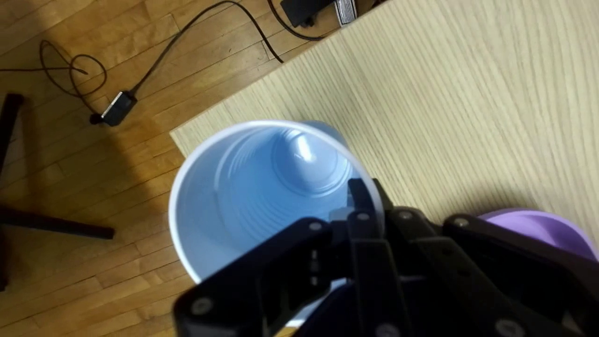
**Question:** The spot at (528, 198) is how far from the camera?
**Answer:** Estimated at 29.1 cm.

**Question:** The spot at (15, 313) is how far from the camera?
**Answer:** Estimated at 131.4 cm.

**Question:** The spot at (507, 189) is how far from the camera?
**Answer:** Estimated at 29.0 cm.

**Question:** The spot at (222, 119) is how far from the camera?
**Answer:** Estimated at 29.2 cm.

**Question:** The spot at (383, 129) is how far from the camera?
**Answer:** Estimated at 28.4 cm.

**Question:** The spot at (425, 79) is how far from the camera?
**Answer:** Estimated at 27.1 cm.

